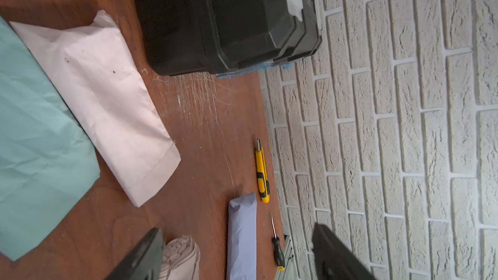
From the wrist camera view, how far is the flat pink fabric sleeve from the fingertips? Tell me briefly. Roughly 18.0 centimeters.
